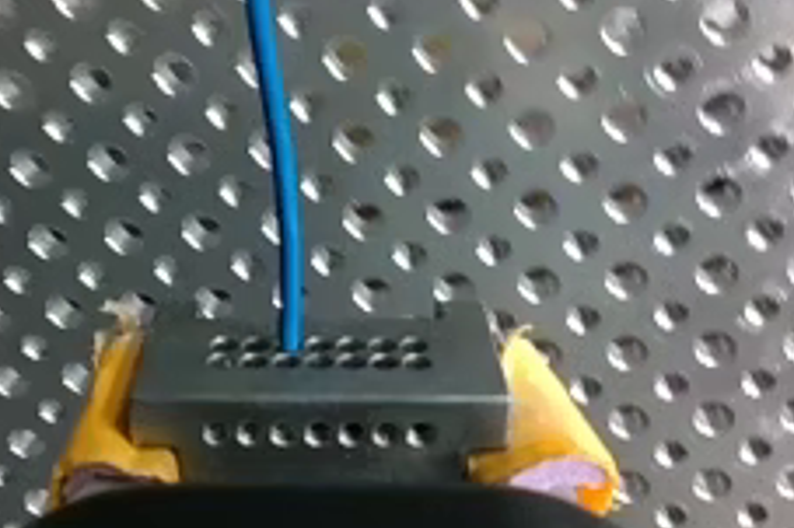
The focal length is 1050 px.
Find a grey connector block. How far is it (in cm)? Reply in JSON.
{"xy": [372, 407], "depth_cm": 11.5}
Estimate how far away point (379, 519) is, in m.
0.082
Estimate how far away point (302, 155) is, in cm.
24.7
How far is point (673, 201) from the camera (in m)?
0.241
